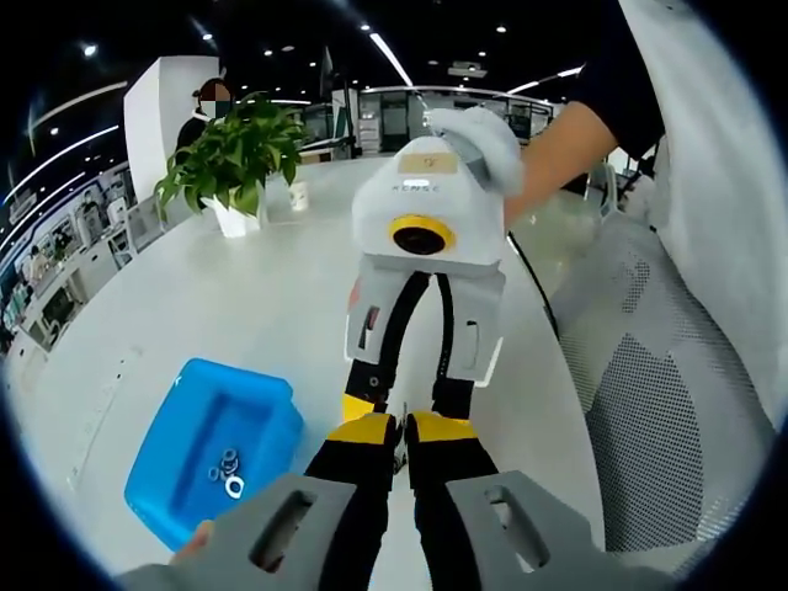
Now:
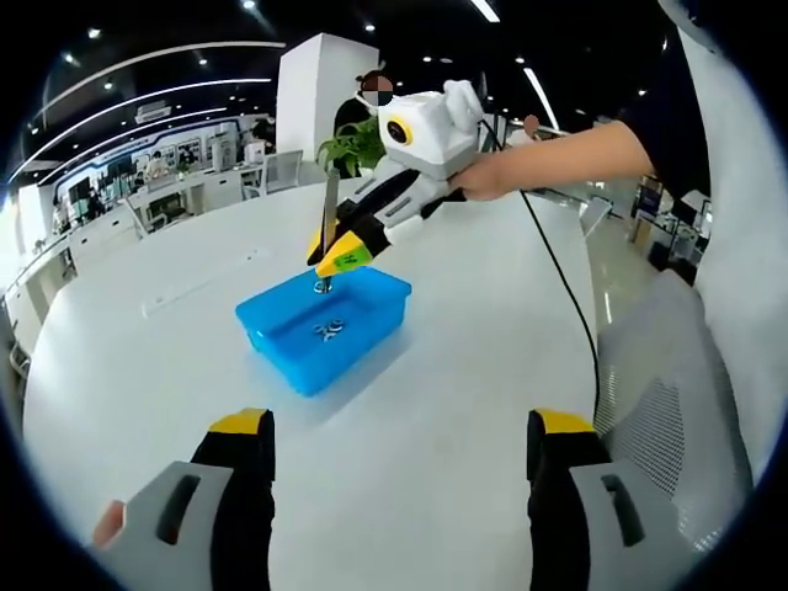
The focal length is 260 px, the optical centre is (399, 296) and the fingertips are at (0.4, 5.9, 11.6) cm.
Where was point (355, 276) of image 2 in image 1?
[219, 378]
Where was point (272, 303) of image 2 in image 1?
[155, 457]
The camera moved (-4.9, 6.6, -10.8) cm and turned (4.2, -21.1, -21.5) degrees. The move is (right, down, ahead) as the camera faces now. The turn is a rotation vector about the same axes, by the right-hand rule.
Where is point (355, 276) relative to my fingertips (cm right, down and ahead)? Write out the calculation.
Same point in image 1: (219, 378)
Lens distortion: large, but it has little effect on this depth
Without the rotation = (219, 378) rotated by (-4.2, 21.1, 21.5) degrees = (316, 338)
Parallax in y = 338 - 276 = 62 px
Pixels from centre = 338 - 296 = 42 px
Depth = (focal length · move down - pixels from centre · move ahead) / parallax = (260 · 6.6 - 42 · (-10.8)) / 62 = (1716 - (-453.6)) / 62 = 2169.6 / 62 = 35.0 cm
Right of the camera = (x - centre x) · depth / focal length = (355 - 399) · 35.0 / 260 = -5.9 cm
Down from the camera = (y - centre y) · depth / focal length = (276 - 296) · 35.0 / 260 = -2.7 cm
From the fingertips = (right, down, depth) - fingertips = (-5.9, -2.7, 35.0) - (0.4, 5.9, 11.6) = (-6.3, -8.6, 23.4) cm
Is that point where the fingertips would close? no
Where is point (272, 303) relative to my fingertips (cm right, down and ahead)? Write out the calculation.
Same point in image 1: (155, 457)
Lens distortion: too large to triangulate
Estimated depth ≈ 27.5 cm
Right of the camera ≈ -14.6 cm
Down from the camera ≈ 0.8 cm
From the fingertips = (right, down, depth) - fingertips = (-14.6, 0.8, 27.5) - (0.4, 5.9, 11.6) = (-15.0, -5.1, 15.9) cm
Is that point where the fingertips would close? no
